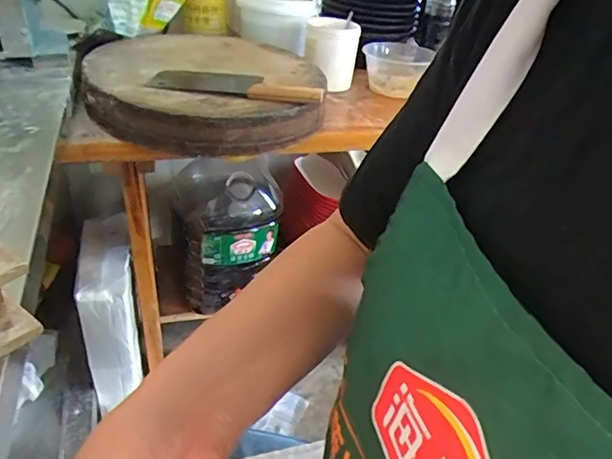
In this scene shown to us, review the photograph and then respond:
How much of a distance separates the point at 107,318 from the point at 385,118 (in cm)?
66.4

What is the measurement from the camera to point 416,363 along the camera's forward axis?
198 millimetres

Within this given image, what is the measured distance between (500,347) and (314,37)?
1014 mm

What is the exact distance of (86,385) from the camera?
1.035 meters

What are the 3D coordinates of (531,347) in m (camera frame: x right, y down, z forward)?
(0.070, 0.037, 0.158)

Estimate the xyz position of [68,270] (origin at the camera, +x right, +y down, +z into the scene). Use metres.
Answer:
(-0.585, 0.102, 1.244)

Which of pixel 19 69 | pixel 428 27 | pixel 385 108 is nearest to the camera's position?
pixel 19 69

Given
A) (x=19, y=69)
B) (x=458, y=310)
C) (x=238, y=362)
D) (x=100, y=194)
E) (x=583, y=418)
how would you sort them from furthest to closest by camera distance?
(x=100, y=194), (x=19, y=69), (x=238, y=362), (x=458, y=310), (x=583, y=418)

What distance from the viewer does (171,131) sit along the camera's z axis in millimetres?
763

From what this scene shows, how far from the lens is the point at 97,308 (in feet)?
2.996

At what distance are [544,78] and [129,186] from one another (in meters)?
0.831

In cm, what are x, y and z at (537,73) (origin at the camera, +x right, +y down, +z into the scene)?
(9.6, -6.5, 20.9)

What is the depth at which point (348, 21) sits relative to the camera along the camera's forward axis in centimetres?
115.1

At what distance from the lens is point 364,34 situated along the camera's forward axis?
3.765ft

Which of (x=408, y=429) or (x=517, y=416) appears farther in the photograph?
(x=408, y=429)

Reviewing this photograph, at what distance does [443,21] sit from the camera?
47.32 inches

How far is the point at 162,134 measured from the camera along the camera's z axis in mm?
757

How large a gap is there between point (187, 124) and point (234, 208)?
1.291 ft

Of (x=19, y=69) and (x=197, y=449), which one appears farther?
(x=19, y=69)

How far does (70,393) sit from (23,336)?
29.17 inches

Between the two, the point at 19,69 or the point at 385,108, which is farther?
the point at 385,108

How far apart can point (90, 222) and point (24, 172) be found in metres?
0.494

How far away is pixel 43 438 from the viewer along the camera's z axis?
0.887 metres
